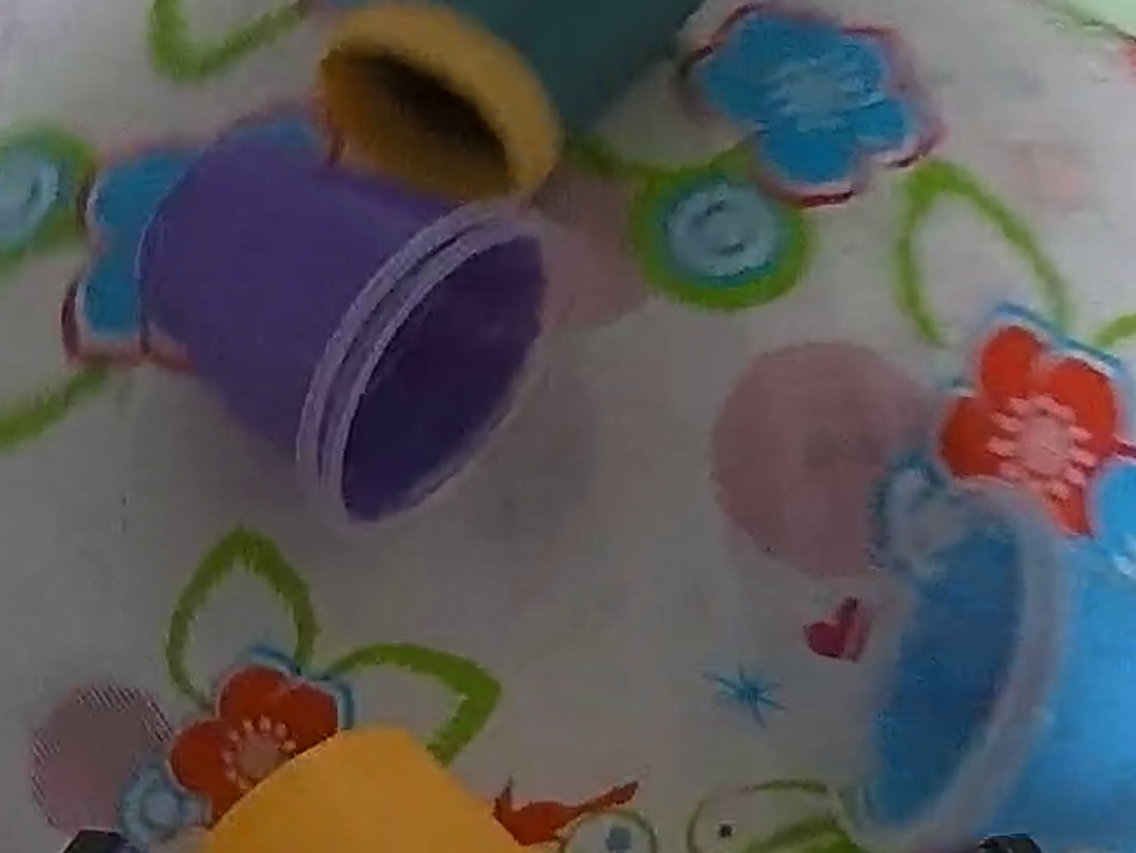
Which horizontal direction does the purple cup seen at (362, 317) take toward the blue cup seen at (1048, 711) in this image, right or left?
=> right
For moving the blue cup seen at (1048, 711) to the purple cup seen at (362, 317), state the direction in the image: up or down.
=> up
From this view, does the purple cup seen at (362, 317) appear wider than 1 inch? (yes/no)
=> yes
